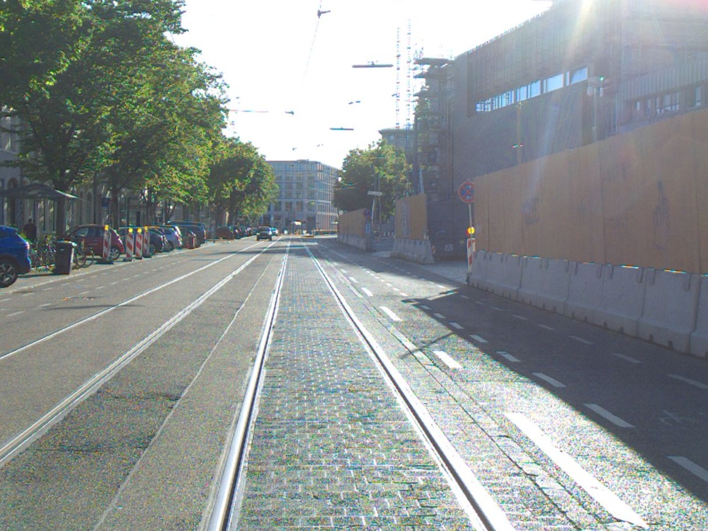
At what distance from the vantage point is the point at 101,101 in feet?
127

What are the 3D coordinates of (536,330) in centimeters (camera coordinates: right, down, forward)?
(283, 97, 1549)

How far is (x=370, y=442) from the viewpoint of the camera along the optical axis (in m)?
7.26

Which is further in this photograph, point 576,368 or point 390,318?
point 390,318

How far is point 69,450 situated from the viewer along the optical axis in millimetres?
6742

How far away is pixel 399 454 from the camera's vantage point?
22.3 feet

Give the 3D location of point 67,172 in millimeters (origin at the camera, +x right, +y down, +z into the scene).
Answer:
(-11735, -3651, 39972)

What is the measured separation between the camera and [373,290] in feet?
83.0

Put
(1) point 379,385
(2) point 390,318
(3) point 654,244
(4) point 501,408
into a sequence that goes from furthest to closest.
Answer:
(2) point 390,318
(3) point 654,244
(1) point 379,385
(4) point 501,408

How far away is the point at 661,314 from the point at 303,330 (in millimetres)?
5245

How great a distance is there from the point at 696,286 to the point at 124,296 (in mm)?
12758

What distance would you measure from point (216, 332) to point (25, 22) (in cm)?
1675

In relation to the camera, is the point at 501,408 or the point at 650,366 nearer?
the point at 501,408

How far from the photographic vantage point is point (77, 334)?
45.2 feet

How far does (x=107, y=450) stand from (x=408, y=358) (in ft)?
17.8

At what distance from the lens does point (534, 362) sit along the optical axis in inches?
466

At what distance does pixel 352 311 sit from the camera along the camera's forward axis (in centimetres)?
1867

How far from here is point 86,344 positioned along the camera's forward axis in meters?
12.6

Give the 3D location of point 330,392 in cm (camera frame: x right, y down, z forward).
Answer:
(-22, 113, 924)

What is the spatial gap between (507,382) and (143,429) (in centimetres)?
402

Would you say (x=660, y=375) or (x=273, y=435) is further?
(x=660, y=375)

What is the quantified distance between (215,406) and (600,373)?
463 centimetres

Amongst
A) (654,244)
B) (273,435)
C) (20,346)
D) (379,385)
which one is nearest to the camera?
(273,435)
